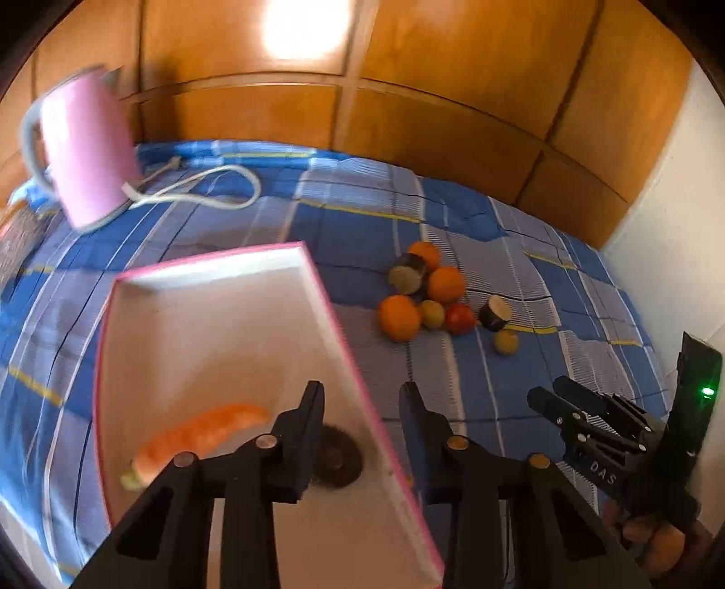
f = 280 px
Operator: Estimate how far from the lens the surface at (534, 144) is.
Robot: 38.3 centimetres
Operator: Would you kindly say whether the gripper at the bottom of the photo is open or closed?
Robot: It is open.
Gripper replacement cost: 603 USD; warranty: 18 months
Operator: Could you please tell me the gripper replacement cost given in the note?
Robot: 603 USD
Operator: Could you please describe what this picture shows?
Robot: Black grippers are near a pale tray with a pink rim on a blue checked cloth, with a carrot-like item in the tray, small round fruit-like items beside it, and a pink kettle-like object behind.
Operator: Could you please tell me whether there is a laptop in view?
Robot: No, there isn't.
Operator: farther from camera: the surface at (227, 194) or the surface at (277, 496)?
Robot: The surface at (227, 194)
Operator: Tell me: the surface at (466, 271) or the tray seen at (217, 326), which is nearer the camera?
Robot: The tray seen at (217, 326)
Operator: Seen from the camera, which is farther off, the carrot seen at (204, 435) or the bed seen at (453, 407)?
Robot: The bed
